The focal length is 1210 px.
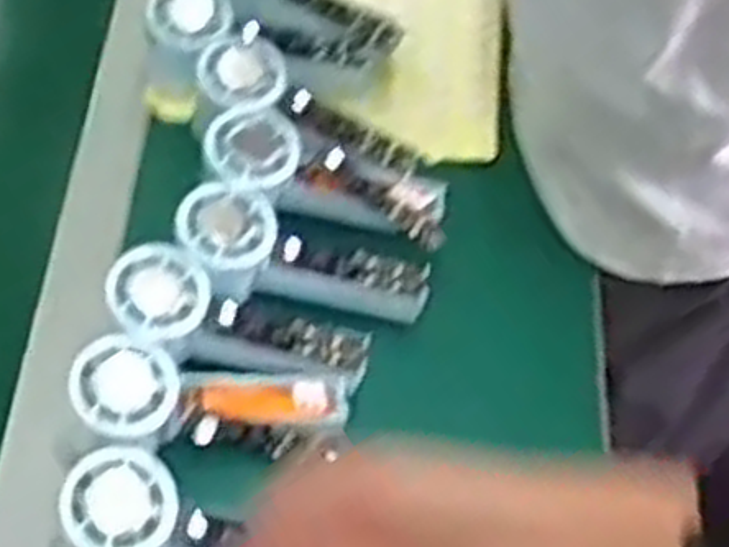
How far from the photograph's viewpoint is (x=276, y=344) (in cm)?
67.7

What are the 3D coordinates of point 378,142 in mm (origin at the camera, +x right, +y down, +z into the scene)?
(8, -82, 760)

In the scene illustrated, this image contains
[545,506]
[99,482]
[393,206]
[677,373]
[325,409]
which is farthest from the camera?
[677,373]

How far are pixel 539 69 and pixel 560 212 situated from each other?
9.4 cm

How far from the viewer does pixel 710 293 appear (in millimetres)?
810

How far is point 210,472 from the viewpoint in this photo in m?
0.63

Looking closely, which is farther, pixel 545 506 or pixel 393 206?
pixel 393 206

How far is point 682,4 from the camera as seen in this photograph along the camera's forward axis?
66.0 cm

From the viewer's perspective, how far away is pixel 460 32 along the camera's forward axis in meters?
0.84

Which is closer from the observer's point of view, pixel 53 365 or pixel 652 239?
pixel 53 365

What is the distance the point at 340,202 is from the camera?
73.1 cm

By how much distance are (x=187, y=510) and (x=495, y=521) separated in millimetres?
224

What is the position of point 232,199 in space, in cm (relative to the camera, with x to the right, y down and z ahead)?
(-7.8, -4.3, 70.9)

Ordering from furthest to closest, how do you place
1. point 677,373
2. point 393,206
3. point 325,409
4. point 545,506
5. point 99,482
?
point 677,373 > point 393,206 > point 325,409 > point 99,482 > point 545,506

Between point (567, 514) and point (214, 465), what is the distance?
258mm

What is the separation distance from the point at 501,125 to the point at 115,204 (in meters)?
0.27

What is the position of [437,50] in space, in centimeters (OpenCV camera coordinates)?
(5.0, -15.5, 84.0)

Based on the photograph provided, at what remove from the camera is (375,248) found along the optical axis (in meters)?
0.74

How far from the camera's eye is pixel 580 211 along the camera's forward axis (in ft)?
2.60

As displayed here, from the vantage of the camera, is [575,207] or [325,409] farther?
[575,207]

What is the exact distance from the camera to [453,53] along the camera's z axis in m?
0.84

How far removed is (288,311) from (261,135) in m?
0.11

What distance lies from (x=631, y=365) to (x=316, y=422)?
250 mm
